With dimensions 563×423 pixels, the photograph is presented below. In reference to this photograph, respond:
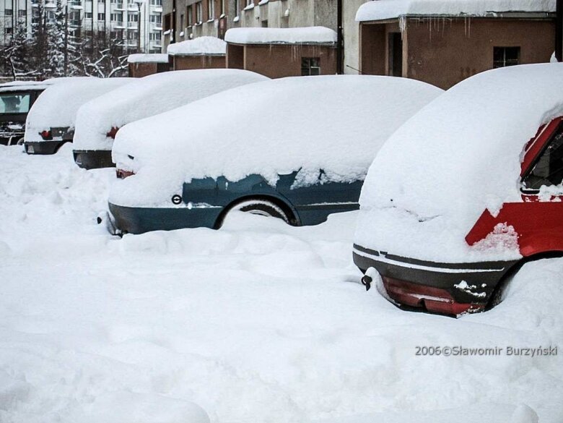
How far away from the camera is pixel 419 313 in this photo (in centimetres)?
539

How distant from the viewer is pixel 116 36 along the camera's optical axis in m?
75.2

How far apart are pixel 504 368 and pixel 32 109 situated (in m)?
15.0

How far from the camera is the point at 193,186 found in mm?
7629

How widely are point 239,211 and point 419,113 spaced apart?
88.0 inches

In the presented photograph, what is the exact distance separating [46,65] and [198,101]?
55.5 m

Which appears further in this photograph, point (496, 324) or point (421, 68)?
point (421, 68)

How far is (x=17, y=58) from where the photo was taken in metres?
58.2

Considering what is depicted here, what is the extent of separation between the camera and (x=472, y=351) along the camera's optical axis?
183 inches

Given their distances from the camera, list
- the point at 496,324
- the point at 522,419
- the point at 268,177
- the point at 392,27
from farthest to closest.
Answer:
1. the point at 392,27
2. the point at 268,177
3. the point at 496,324
4. the point at 522,419

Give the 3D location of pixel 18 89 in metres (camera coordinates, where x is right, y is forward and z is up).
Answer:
(-6.15, 21.41, 2.85)

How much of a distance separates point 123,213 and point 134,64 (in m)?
29.8

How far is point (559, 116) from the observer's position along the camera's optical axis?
5.33m

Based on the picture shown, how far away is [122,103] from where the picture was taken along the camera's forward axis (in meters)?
12.7

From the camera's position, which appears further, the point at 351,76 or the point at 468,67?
the point at 468,67

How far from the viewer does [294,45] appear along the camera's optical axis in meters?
21.6

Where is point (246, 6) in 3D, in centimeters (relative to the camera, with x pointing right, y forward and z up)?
(-131, 3438, 767)

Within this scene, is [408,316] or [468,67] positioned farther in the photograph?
[468,67]

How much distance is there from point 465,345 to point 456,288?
0.58m

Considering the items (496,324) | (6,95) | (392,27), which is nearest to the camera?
(496,324)

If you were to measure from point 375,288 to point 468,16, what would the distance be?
10678mm

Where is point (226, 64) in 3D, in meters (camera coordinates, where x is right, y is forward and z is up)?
(-1.49, 24.73, 3.96)

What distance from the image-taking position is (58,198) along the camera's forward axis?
10962mm
